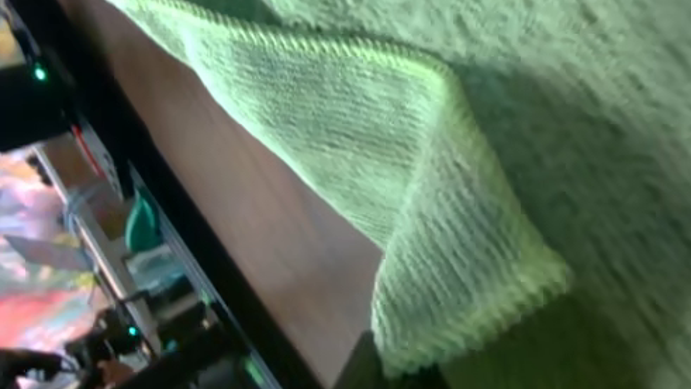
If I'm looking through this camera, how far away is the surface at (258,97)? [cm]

~13.3 centimeters.

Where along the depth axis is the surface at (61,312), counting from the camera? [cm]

~245.9 centimeters.

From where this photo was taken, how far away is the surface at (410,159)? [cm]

~11.5 centimeters.

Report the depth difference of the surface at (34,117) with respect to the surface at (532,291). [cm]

~29.6 centimeters.

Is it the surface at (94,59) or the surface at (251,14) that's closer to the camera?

The surface at (251,14).

